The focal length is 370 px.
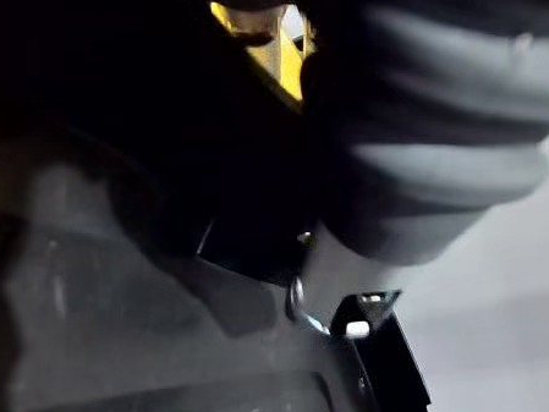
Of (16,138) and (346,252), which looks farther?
(16,138)

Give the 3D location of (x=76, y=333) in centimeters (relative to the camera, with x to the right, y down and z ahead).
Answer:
(-6.3, 4.1, 12.4)

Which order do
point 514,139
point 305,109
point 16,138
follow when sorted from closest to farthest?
point 514,139, point 305,109, point 16,138

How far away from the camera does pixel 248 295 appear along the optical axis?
0.153 meters

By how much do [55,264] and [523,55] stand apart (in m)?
0.134

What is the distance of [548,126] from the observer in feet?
0.234

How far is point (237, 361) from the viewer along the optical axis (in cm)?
14.8

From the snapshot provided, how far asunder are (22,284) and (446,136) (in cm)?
12.3

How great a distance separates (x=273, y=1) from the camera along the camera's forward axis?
0.424ft

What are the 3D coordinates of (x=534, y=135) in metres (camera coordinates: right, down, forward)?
(0.049, -0.013, 0.066)

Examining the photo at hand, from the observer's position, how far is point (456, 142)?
63 millimetres

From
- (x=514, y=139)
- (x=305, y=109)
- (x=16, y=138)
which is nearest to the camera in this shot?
(x=514, y=139)

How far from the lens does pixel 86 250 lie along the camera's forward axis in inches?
5.16

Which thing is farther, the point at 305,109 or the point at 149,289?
the point at 149,289

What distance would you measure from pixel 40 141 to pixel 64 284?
4.5 centimetres

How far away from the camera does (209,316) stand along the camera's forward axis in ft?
0.482

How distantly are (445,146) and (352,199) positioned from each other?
0.066 ft

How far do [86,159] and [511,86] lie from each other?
4.38 inches

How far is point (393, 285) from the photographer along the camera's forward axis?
0.288 feet

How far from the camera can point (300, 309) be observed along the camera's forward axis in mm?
104

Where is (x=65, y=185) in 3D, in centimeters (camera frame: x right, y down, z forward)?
(-6.5, -0.6, 12.3)

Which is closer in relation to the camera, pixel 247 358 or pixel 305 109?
pixel 305 109

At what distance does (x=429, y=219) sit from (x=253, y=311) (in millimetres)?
101
